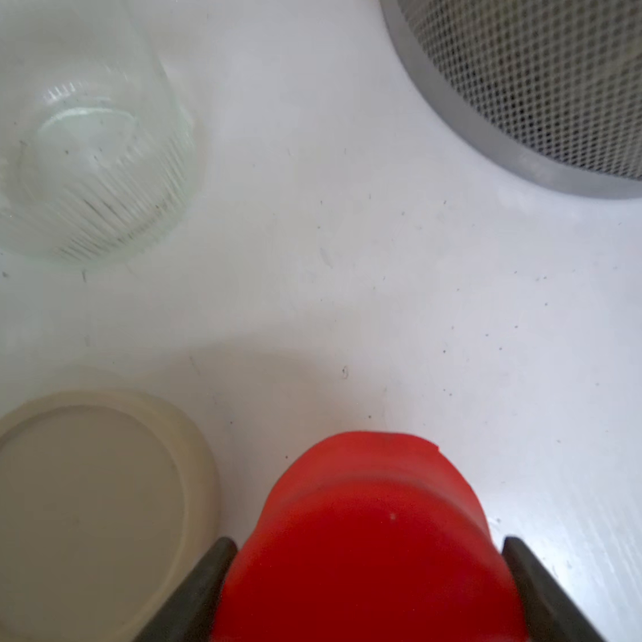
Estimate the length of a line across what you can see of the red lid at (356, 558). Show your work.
Real span ≈ 5.1 cm
Opposite edges: (235, 558), (502, 558)
Apparent span = 502 - 235 = 267 px
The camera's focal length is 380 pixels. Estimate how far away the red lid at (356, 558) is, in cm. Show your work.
Depth = focal length × real span / apparent span = 380 × 5.1 / 267 = 7.3 cm
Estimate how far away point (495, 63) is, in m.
0.14
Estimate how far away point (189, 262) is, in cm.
15.4
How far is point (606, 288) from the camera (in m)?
0.17
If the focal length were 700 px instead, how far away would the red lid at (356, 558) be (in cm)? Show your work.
Depth = focal length × real span / apparent span = 700 × 5.1 / 267 = 13.4 cm
